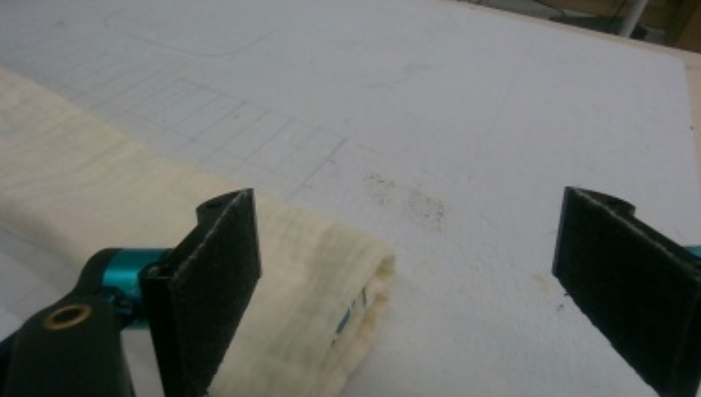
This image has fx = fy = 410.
How far is point (423,142) from where the picture was taken?

Point (423,142) has a depth from the camera of 25.0 cm.

How far back from the lens is point (322,283)?

From the lens, point (322,283) is about 15.3 cm away.

Is point (243,175) or is point (444,64) the farther one from the camera?

Comparing point (243,175) with point (444,64), the object at greater depth is point (444,64).

Give me the direct distance from point (515,333) to point (243,175).

The segment joining point (515,333) and point (243,175) has a length of 15.4 cm.

Depth reading at point (515,333)?

Along the camera's viewing axis, point (515,333) is 16.1 cm out.

ok so point (277,140) and point (568,337), which one is further away from the camera in this shot

In terms of distance to the camera, between point (277,140) and point (568,337) the larger belongs to point (277,140).

